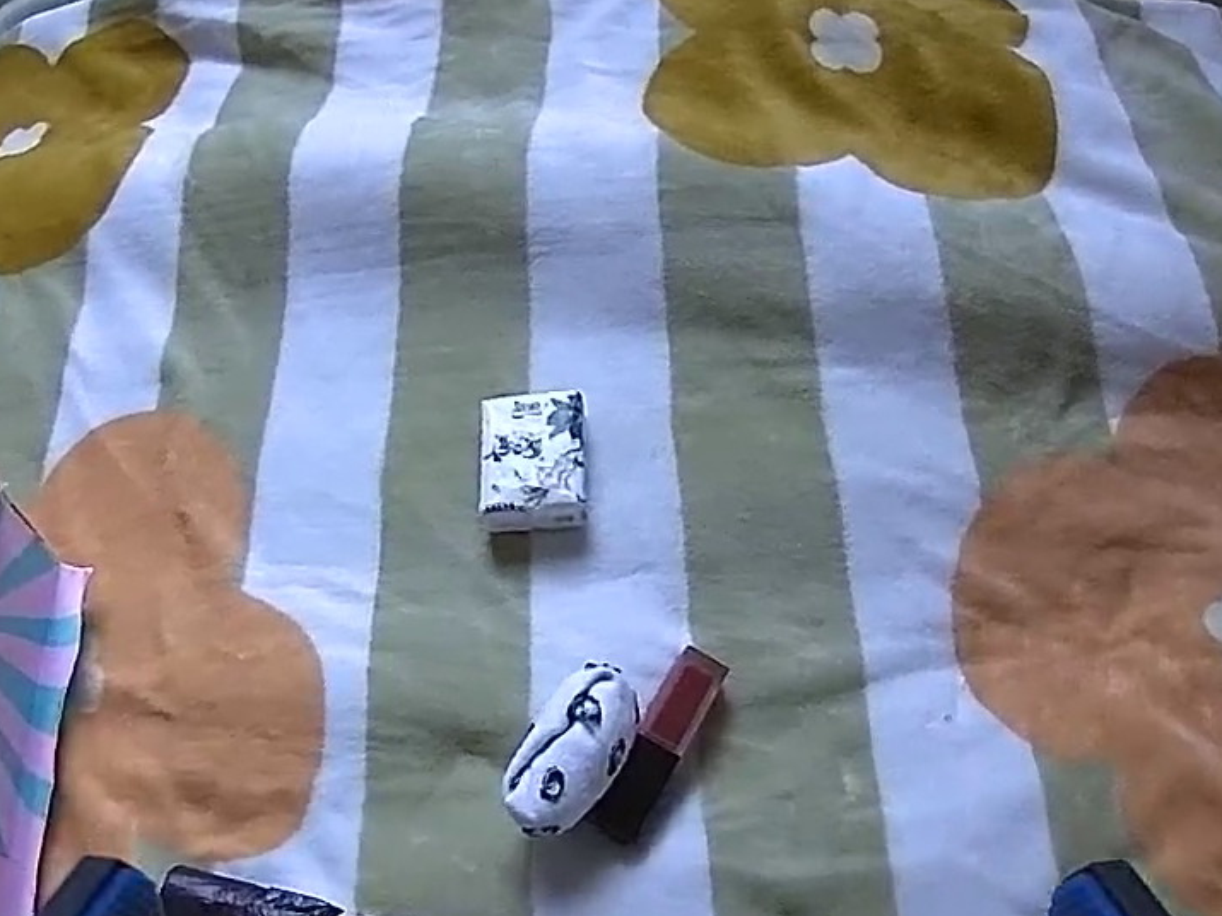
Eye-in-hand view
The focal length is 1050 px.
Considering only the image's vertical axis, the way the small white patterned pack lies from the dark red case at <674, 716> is up.
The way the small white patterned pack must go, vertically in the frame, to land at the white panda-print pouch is down.
